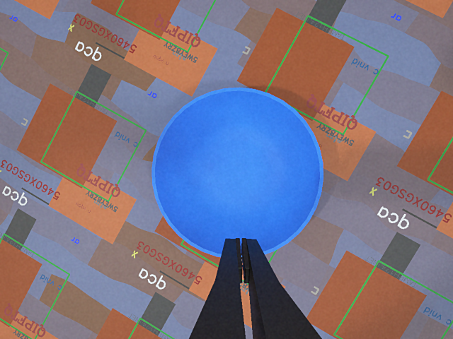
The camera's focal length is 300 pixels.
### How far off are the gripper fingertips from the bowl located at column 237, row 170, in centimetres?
I'd put it at 15.3 centimetres.

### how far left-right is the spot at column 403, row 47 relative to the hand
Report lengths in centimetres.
16.4 centimetres to the right, approximately.

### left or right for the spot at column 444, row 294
My answer: right.

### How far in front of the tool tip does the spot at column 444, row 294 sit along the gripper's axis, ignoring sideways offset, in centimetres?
10.1 centimetres more.

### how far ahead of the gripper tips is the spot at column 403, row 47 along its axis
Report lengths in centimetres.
Looks like 17.5 centimetres.

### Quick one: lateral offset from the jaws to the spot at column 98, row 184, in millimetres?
Just about 143 millimetres to the left.

